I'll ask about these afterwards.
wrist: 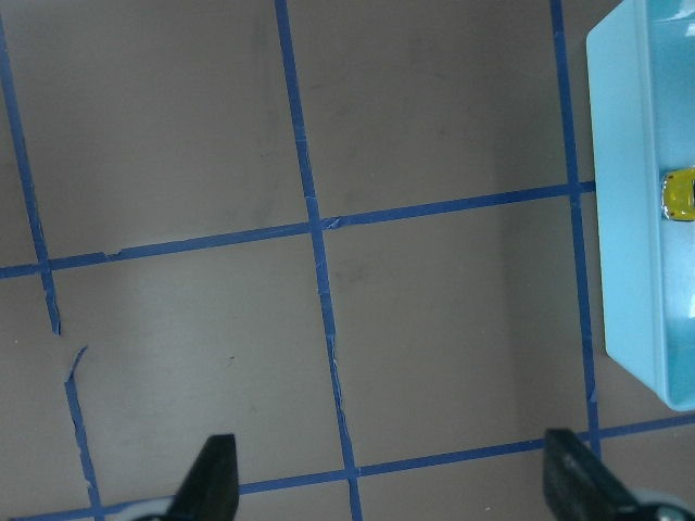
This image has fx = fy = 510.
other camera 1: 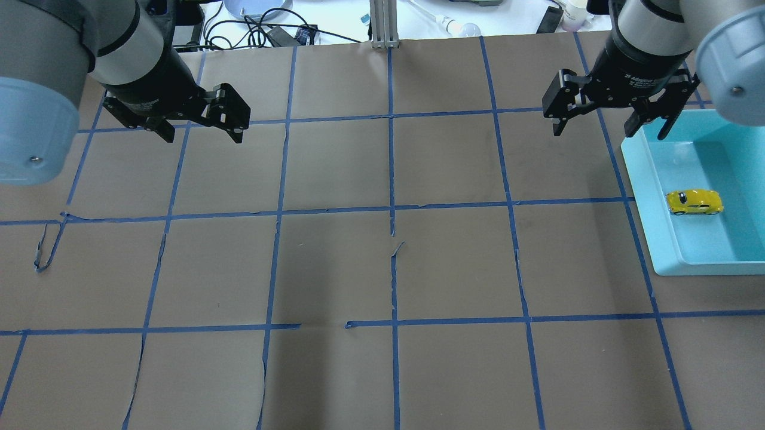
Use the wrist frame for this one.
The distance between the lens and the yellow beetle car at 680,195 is 43.4 cm.
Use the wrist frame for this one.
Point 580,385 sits 48.3 cm from the camera.
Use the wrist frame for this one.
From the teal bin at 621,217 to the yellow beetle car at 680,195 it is 6.8 cm.
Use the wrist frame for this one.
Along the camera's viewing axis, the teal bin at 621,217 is 41.5 cm out.
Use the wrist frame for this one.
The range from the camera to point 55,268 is 45.2 cm.
